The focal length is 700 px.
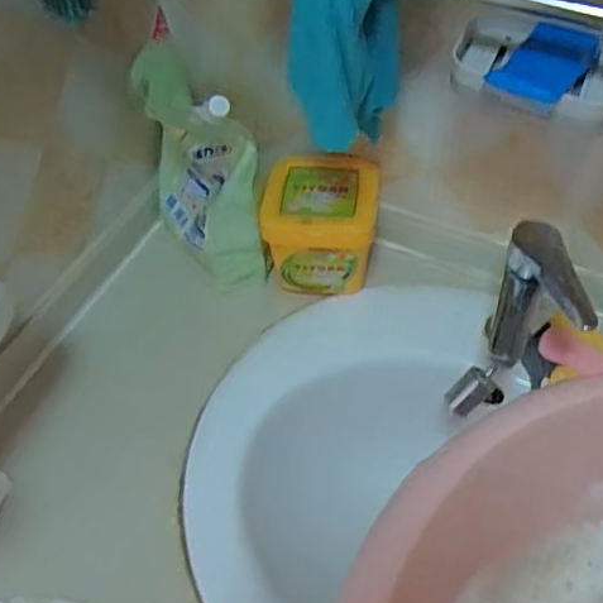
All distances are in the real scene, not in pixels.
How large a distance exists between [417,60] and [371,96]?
8.6cm

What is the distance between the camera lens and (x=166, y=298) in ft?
2.555

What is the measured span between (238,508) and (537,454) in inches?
10.98

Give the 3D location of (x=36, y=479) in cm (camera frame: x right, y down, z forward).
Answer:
(-25.1, 16.6, 70.7)

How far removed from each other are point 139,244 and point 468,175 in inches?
14.71

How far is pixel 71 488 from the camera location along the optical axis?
720 millimetres

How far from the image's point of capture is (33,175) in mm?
666

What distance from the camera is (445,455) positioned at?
475 millimetres

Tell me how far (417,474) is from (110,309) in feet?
1.384

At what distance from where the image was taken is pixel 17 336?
0.704 meters

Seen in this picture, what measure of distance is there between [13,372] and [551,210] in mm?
551

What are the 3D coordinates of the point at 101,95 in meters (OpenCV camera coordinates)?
(-0.201, -0.209, 0.699)

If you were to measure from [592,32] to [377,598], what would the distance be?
423 millimetres

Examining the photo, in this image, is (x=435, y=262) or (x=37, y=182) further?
(x=435, y=262)

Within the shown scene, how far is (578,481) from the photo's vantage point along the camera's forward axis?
55.0 centimetres

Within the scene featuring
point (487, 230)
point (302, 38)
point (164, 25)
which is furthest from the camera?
point (487, 230)

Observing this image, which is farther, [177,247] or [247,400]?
[177,247]

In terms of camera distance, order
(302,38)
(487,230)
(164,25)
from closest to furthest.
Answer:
(302,38)
(164,25)
(487,230)

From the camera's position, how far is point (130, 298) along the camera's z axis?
0.776m

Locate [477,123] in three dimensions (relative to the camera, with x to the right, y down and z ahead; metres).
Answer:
(0.168, -0.171, 0.652)

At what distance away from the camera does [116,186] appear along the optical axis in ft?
2.527

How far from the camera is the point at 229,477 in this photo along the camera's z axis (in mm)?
665

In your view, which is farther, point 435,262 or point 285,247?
point 435,262
